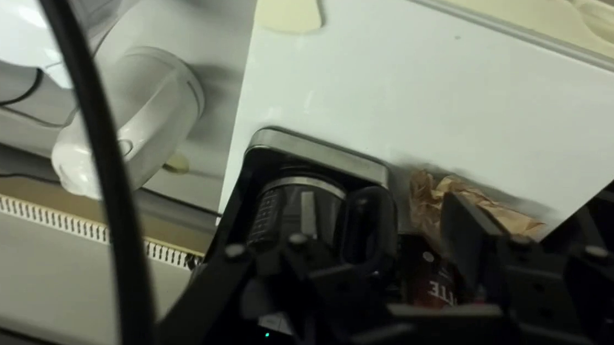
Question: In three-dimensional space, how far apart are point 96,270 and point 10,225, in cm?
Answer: My estimate is 20.0 centimeters.

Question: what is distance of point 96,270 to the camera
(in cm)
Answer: I'd estimate 76.1 centimeters.

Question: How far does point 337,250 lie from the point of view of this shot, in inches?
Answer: 16.9 inches, roughly.

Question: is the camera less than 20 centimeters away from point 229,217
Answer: No

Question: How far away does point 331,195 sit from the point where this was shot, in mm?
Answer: It's 483 millimeters away.

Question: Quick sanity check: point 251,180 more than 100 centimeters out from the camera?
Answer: No

